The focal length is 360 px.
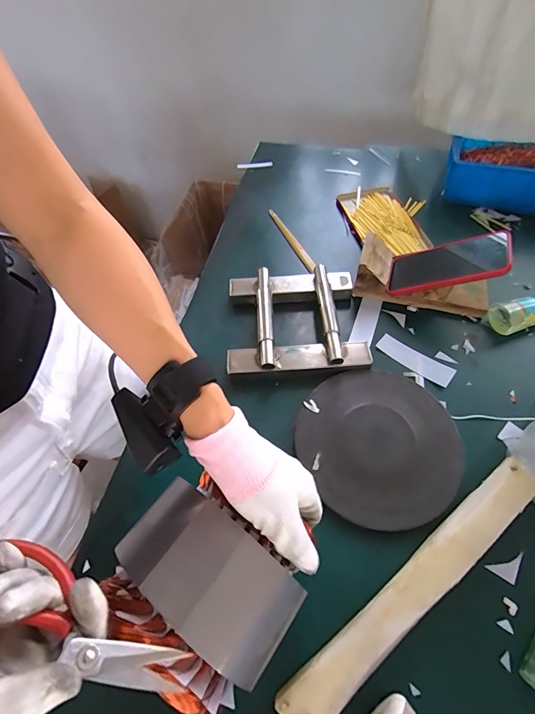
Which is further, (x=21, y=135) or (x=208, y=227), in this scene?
(x=208, y=227)

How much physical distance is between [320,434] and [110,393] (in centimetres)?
28.9

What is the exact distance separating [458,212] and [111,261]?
68.4cm

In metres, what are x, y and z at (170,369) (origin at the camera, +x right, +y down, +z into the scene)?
(-0.072, 0.009, 0.273)

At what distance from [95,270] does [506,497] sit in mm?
451

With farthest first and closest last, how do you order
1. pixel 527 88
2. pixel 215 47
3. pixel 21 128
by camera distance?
pixel 215 47 → pixel 527 88 → pixel 21 128

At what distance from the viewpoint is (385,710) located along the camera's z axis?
0.293 metres

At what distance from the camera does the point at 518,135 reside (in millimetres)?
746

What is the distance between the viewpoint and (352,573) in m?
0.357

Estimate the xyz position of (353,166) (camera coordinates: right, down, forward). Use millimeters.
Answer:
(188, -414, 771)

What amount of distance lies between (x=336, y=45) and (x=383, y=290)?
0.865 metres

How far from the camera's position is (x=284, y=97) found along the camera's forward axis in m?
1.232

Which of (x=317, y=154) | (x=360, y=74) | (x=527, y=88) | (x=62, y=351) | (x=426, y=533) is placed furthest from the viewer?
(x=360, y=74)

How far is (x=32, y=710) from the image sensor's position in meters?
0.189

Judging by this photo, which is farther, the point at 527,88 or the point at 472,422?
the point at 527,88

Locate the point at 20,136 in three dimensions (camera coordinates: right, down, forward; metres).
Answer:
(-0.152, -0.136, 0.224)

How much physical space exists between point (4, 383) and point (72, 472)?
23.0cm

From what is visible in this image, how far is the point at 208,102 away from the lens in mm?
1415

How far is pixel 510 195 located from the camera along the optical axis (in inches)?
26.81

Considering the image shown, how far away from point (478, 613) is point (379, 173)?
2.662 feet

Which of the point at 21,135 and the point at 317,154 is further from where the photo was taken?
the point at 317,154

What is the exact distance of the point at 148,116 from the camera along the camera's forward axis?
148.2cm

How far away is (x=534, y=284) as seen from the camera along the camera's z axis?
591 mm
